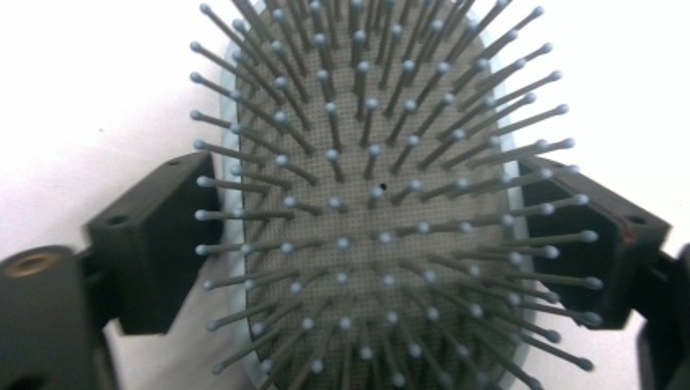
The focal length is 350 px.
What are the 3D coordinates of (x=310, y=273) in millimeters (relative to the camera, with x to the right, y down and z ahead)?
(-8, 18, 79)

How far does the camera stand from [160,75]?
0.102 metres

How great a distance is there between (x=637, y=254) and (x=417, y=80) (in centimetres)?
5.6

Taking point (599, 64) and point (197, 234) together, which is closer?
point (197, 234)

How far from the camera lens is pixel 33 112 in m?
0.099

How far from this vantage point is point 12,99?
0.099 meters

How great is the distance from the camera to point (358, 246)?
8.2 cm

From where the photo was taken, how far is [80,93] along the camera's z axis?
3.94 inches

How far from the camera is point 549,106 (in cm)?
10.5

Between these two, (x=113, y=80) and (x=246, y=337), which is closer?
(x=246, y=337)

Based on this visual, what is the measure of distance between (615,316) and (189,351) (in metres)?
0.097

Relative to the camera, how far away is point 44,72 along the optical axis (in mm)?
100

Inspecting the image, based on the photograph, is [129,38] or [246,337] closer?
[246,337]

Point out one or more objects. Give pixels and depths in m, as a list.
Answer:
- brush (383, 212): 0.082 m

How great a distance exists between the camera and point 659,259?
0.061 meters

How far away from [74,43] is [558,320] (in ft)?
0.520

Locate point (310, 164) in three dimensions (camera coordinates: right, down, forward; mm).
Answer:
(-8, -7, 83)

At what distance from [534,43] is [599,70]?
0.021 m
